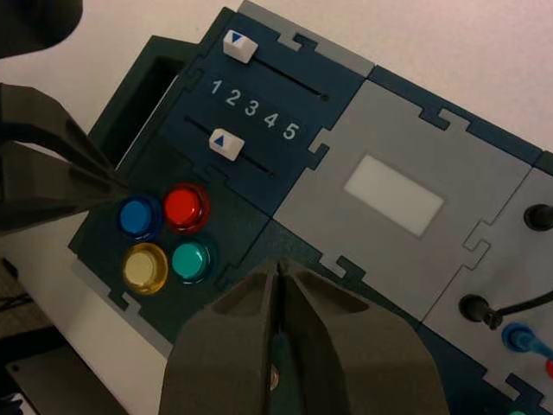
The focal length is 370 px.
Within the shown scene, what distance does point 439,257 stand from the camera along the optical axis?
197mm

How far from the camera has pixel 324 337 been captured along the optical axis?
78 millimetres

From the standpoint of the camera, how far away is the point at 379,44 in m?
0.304

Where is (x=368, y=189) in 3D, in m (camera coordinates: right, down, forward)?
(0.051, -0.010, 0.209)

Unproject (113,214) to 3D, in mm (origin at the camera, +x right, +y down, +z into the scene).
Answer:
(-110, 5, 241)

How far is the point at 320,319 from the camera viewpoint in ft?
0.278

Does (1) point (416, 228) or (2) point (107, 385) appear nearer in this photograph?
(1) point (416, 228)

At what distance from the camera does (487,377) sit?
18.5cm

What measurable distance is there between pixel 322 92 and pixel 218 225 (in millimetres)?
101

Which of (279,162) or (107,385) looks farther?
(107,385)

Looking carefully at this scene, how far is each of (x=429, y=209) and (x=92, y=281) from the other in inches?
8.49

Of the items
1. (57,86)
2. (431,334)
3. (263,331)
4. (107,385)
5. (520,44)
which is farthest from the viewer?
(57,86)

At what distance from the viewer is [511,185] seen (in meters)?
0.194

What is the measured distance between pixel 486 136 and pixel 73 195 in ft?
0.676

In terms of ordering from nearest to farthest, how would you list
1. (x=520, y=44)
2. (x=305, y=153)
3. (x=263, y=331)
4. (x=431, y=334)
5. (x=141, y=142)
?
(x=263, y=331) → (x=431, y=334) → (x=305, y=153) → (x=141, y=142) → (x=520, y=44)

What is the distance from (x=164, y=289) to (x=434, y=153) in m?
0.177

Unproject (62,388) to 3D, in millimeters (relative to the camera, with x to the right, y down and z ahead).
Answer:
(-269, 228, 441)

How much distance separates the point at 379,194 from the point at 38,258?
0.332m

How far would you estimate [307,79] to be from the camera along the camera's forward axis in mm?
223

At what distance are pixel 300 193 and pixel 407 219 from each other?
0.060 metres

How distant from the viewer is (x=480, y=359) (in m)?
0.187

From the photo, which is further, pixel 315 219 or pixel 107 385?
pixel 107 385

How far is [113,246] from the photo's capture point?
238 millimetres
